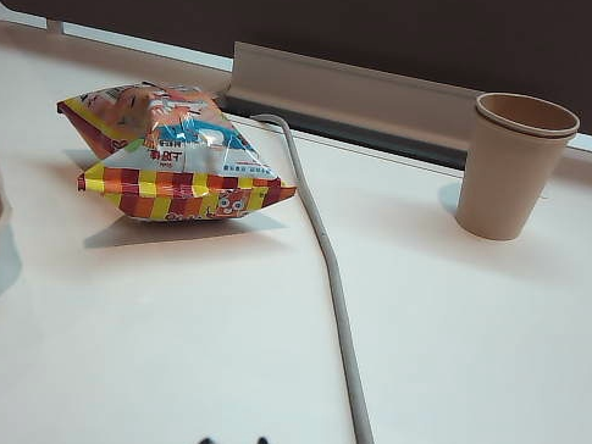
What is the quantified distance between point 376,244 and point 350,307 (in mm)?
84

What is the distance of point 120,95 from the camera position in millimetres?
409

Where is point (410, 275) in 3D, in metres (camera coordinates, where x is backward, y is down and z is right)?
(-0.393, 0.038, 0.081)

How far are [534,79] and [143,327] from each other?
50.0 centimetres

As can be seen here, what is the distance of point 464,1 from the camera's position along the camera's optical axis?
0.60 meters

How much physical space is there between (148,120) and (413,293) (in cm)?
21.2

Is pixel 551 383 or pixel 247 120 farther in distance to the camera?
pixel 247 120

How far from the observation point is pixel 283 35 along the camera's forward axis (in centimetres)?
69.1

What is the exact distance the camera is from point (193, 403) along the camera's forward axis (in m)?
0.28

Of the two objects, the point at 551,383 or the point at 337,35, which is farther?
the point at 337,35

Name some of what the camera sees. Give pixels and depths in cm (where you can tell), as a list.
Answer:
- bag (177,157): 36.7 cm
- grey cable (336,310)

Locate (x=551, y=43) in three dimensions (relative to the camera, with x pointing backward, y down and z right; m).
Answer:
(-0.588, -0.185, 0.265)

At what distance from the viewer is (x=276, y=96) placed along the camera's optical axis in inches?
27.00

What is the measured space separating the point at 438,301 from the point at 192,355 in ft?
0.55

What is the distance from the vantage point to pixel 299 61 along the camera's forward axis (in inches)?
26.08

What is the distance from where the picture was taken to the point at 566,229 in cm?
47.7

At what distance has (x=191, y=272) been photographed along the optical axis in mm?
368

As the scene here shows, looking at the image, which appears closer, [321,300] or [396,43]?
[321,300]
